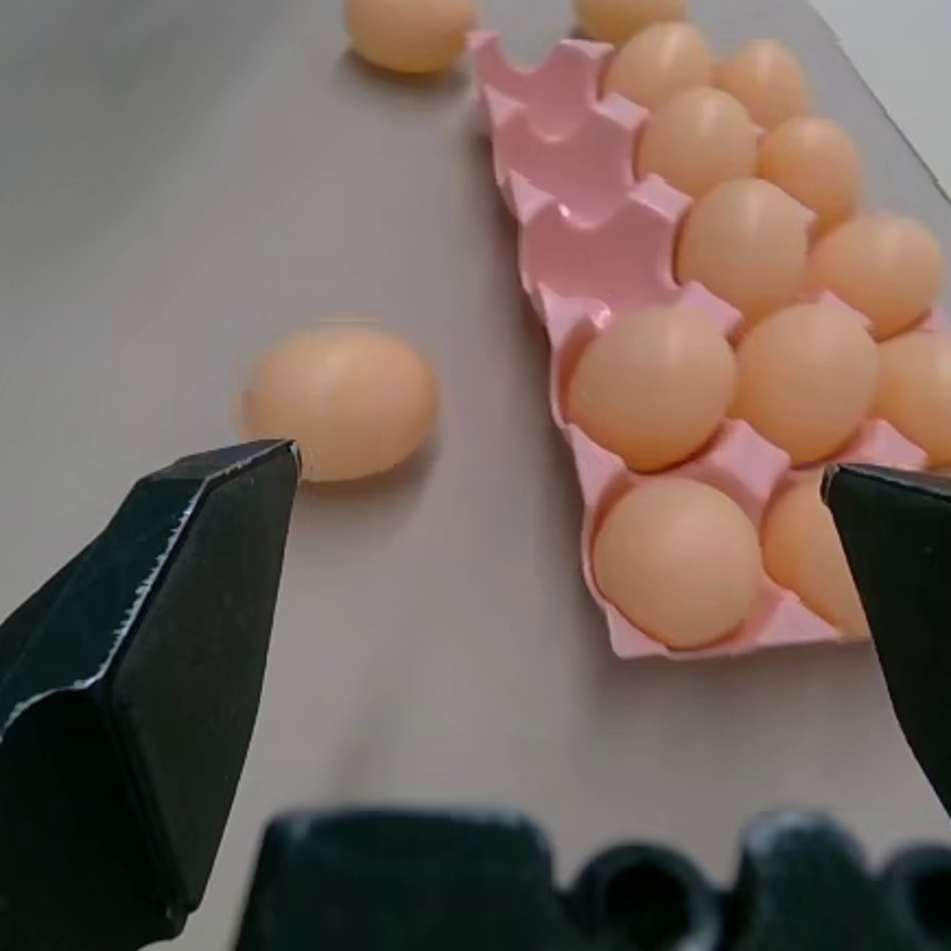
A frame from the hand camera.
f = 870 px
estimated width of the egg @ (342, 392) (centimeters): 4.8
